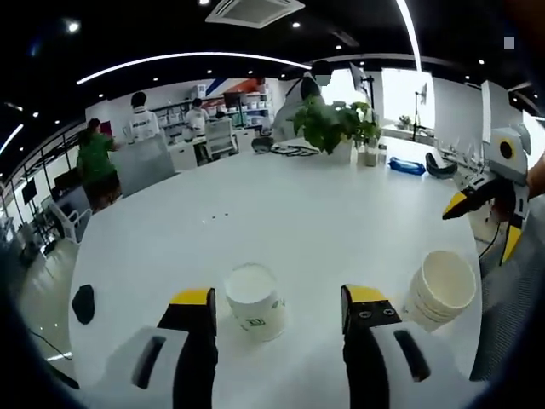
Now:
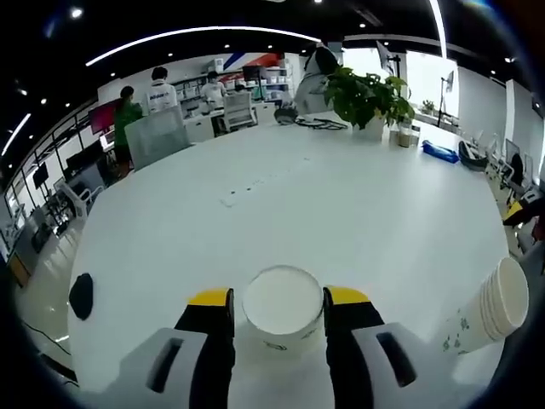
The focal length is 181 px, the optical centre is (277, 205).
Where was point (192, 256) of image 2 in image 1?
[181, 269]
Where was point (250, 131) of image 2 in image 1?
[231, 160]
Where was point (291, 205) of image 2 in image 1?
[261, 226]
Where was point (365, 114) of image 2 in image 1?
[332, 140]
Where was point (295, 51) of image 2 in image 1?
[274, 76]
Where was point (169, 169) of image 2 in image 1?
[157, 196]
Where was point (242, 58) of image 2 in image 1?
[223, 83]
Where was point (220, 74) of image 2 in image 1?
[203, 100]
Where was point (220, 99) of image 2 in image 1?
[203, 126]
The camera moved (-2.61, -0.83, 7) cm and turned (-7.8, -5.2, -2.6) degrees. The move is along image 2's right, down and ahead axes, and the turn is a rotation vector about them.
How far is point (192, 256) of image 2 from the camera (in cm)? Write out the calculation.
Match in image 1: (181, 269)
Lens distortion: too large to triangulate
Depth ≈ 24.4 cm
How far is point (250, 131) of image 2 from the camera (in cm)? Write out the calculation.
Match in image 1: (231, 160)
Lens distortion: small
Corrected for the turn = (231, 160) rotated by (7.8, 5.2, 2.6) degrees = (249, 132)
Shift in x = 249 − 250 = -1 px, too small to triangulate
Depth ≈ 86.5 cm
